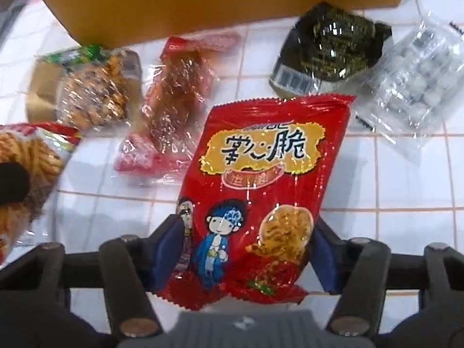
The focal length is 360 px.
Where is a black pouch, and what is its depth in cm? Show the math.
Position in the image: (328, 50)
Edge pixels: (284, 41), (365, 72)
Size in the image = √((365 - 284)² + (72 - 41)²) = 87 px
Physical size ≈ 5.9 cm
Distance from the camera = focal length · physical size / size in the image = 360 · 5.9 / 87 = 24.4 cm
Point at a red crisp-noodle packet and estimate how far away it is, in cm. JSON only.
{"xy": [266, 175], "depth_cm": 13.7}
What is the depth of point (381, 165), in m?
0.210
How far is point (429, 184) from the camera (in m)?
0.197
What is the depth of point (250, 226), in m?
0.126
